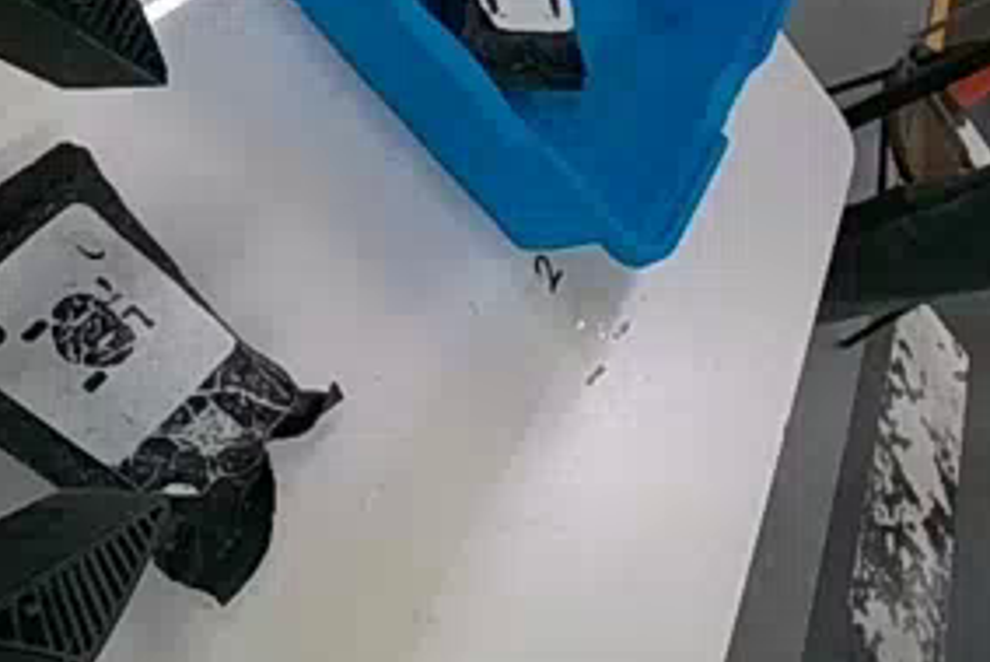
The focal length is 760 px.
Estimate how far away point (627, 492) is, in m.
0.376
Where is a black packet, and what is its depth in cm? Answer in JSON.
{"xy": [43, 331], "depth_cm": 21.6}
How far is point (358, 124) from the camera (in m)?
0.349
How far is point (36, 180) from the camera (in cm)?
23.7
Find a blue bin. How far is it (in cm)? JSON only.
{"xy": [547, 169], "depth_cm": 31.0}
